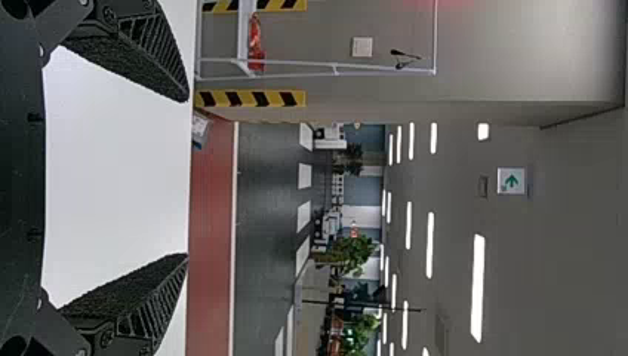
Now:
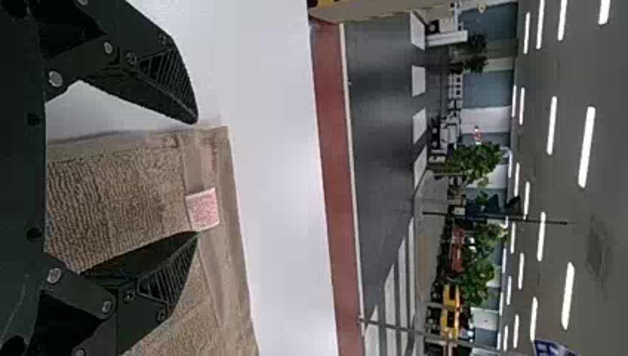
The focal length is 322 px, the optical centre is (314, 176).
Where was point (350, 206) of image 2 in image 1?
[227, 290]
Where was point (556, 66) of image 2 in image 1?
[409, 178]
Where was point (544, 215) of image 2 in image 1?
[406, 304]
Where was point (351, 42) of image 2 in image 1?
[244, 137]
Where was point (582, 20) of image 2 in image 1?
[423, 148]
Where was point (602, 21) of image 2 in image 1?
[432, 151]
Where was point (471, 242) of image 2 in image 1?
[349, 333]
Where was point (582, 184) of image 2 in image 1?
[429, 275]
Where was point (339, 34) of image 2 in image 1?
[234, 130]
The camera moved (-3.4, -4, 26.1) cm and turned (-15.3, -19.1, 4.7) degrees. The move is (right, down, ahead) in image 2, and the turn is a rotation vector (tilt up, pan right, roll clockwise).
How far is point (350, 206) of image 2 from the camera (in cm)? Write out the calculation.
Match in image 1: (227, 290)
Lens distortion: small
Corrected for the turn = (227, 290) rotated by (15.3, 19.1, -4.7) degrees = (344, 199)
Parallax in y = 199 − 206 = -7 px, too small to triangulate
Estimated depth ≈ 299.0 cm
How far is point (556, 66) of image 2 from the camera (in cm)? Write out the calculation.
Match in image 1: (409, 178)
Lens distortion: small
Corrected for the turn = (409, 178) rotated by (15.3, 19.1, -4.7) degrees = (548, 66)
Parallax in x = 548 − 556 = -8 px, too small to triangulate
Estimated depth ≈ 674.2 cm
